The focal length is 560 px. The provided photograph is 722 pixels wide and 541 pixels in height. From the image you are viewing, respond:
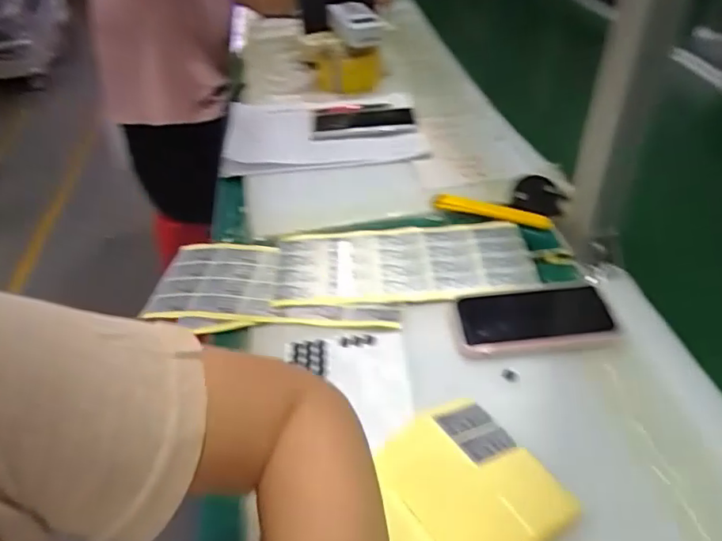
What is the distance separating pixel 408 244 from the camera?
0.644 meters

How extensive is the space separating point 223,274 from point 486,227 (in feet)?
1.008

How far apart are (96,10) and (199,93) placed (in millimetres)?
242

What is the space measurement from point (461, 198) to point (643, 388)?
314 millimetres

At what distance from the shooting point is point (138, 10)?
1.078 m

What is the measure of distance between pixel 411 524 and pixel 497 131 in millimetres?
625

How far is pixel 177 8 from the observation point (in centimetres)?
106.9

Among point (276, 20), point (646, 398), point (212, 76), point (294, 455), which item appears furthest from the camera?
point (276, 20)

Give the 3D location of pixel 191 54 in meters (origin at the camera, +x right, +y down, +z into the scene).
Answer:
(-0.338, -0.430, 1.120)

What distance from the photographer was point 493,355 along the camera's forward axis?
0.508 metres

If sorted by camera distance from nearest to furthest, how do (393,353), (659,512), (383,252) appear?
(659,512) < (393,353) < (383,252)

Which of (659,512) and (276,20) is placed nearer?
(659,512)

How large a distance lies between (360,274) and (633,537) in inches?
13.63

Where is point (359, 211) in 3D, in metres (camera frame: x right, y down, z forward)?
(-0.002, -0.073, 0.694)

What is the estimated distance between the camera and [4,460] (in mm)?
200

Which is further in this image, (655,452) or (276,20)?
(276,20)

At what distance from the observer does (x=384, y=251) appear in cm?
63.9

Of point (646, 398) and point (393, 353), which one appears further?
point (393, 353)

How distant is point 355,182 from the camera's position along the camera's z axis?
75.3cm

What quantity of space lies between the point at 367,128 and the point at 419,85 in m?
0.254

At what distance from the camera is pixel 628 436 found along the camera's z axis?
436 millimetres

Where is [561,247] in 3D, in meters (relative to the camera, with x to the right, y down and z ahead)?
(0.226, -0.025, 0.633)

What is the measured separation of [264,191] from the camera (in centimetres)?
74.6
